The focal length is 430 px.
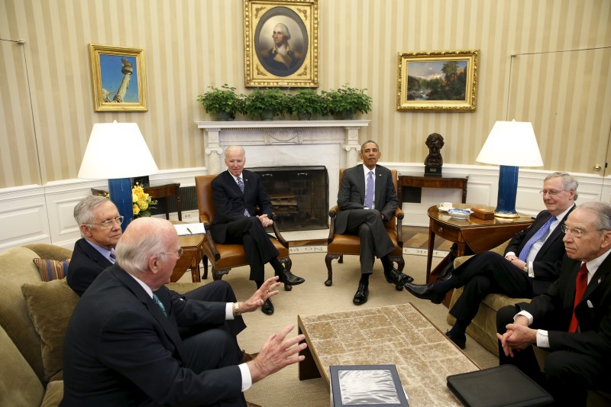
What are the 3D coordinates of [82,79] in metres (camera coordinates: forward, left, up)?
(5.46, 2.86, 1.60)

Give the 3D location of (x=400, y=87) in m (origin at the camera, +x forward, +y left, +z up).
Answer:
(6.51, -1.45, 1.78)

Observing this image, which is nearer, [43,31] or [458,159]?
[43,31]

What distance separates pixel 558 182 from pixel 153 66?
16.9ft

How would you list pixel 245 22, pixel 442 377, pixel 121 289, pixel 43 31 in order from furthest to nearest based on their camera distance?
pixel 245 22 > pixel 43 31 > pixel 442 377 > pixel 121 289

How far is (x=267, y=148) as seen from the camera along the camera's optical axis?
6375 mm

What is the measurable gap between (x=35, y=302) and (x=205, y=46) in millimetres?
4884

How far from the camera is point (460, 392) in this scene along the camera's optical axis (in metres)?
1.93

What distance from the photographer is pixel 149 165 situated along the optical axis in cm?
305

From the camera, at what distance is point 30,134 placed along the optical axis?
16.9 feet

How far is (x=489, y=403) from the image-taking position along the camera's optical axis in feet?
6.07

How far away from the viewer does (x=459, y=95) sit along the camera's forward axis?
21.0ft

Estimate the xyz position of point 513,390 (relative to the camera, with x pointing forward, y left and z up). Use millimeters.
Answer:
(1923, -941, -846)

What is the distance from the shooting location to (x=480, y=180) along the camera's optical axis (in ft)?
21.2

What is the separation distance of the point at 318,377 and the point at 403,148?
4.61 m

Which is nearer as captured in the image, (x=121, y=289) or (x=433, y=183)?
(x=121, y=289)

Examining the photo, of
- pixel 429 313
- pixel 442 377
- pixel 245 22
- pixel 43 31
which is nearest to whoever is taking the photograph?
pixel 442 377

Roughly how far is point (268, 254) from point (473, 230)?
186 cm

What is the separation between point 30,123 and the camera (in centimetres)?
512

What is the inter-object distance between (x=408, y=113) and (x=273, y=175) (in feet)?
7.63

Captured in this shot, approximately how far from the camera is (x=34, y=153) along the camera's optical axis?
5.20m

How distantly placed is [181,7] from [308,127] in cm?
242
